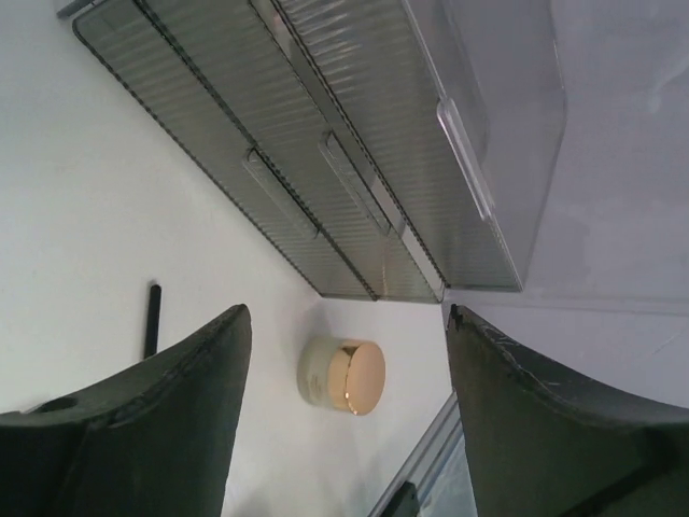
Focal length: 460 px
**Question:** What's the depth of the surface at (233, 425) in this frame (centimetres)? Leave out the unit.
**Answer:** 13

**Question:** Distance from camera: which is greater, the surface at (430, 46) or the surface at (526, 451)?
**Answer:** surface at (430, 46)

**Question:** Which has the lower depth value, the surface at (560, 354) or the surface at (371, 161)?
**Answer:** surface at (371, 161)

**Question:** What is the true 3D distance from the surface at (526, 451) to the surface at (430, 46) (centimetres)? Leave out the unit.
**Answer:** 15

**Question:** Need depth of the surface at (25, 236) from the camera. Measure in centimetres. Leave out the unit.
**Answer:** 20

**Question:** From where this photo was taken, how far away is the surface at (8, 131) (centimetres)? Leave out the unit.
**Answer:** 20

